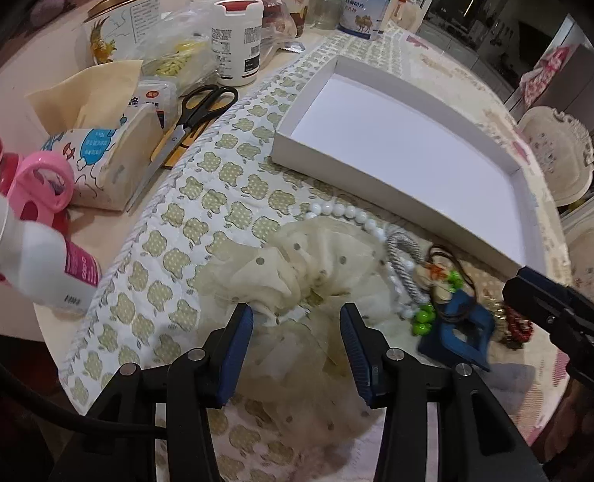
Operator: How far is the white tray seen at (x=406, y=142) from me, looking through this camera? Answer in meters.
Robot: 0.228 metres
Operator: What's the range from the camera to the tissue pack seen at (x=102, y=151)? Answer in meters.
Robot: 0.122 metres
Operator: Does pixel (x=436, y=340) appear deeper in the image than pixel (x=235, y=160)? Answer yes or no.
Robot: no
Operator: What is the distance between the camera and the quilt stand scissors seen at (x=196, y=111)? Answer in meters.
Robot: 0.194 metres
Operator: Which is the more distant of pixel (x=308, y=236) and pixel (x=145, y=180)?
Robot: pixel (x=145, y=180)
